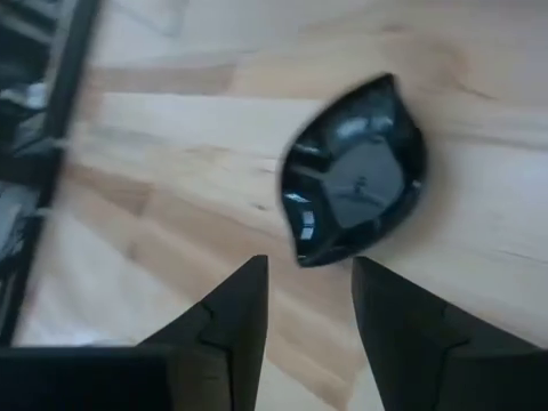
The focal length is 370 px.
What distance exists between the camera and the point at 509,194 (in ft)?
0.55

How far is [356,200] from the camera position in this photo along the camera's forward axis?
0.633ft

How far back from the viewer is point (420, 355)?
0.217 ft

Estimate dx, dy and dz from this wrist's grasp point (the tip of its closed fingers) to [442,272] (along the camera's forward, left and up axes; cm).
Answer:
(7.4, -7.3, -1.4)

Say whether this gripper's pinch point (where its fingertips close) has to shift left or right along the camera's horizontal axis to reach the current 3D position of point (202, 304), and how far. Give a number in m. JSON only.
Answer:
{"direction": "left", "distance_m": 0.025}

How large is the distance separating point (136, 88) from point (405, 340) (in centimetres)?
49.5

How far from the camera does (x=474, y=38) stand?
19.3 centimetres

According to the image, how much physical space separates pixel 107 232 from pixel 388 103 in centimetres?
38.3

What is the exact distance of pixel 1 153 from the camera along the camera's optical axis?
552 millimetres

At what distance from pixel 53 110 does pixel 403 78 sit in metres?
0.57

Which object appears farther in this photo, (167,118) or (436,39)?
(167,118)

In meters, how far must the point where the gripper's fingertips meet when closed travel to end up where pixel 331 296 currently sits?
0.12

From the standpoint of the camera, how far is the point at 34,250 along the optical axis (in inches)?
23.60

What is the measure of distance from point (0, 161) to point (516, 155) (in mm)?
646

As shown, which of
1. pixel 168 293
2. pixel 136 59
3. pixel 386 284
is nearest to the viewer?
pixel 386 284

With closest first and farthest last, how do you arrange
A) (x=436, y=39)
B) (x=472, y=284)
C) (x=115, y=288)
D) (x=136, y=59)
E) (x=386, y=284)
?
(x=386, y=284)
(x=472, y=284)
(x=436, y=39)
(x=115, y=288)
(x=136, y=59)

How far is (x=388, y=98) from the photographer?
18.9 centimetres

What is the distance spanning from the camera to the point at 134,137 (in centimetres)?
45.8

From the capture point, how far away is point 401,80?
0.22 metres

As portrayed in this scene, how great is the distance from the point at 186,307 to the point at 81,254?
0.26 m

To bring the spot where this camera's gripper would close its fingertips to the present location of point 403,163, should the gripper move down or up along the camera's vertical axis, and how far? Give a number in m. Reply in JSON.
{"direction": "up", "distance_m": 0.039}

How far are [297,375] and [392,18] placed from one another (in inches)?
9.12

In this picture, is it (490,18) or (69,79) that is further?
(69,79)

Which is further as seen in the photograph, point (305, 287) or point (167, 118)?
point (167, 118)

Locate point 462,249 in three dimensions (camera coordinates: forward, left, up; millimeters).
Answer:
(178, -91, -21)

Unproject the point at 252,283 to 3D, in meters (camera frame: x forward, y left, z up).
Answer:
(0.085, 0.005, -0.018)

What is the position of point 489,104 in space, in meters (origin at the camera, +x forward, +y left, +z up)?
(0.182, -0.106, 0.050)
